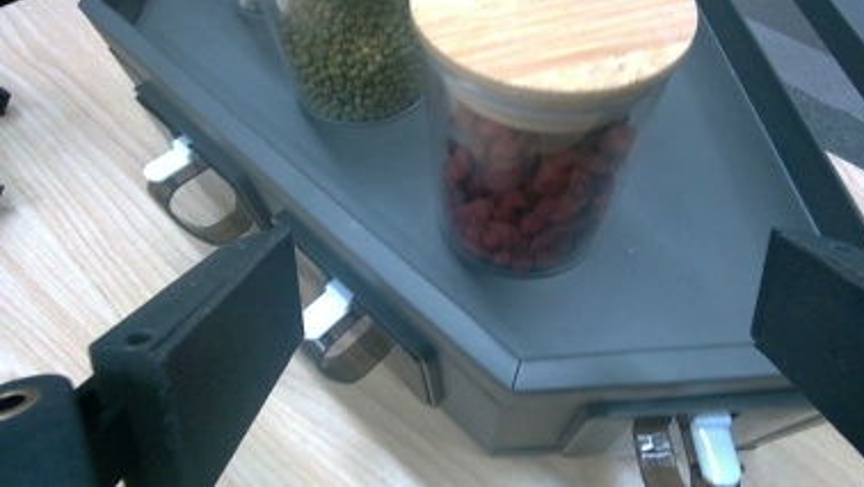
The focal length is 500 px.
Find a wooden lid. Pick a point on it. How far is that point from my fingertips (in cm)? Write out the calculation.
Where the fingertips would meet: pixel (522, 241), depth ≈ 11.2 cm
Wooden lid: pixel (556, 17), depth ≈ 11.6 cm
Forward = object depth − fingertip depth = 11.6 − 11.2 = 0.4 cm
Right of the fingertips ≈ 0.8 cm
Down from the fingertips ≈ -5.2 cm
Total distance = √(forward² + right² + down²) = √(0.4² + 0.8² + (-5.2)²) = 5.3 cm
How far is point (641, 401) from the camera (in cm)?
14.7
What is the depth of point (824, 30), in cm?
17.7
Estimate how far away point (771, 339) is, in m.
0.09
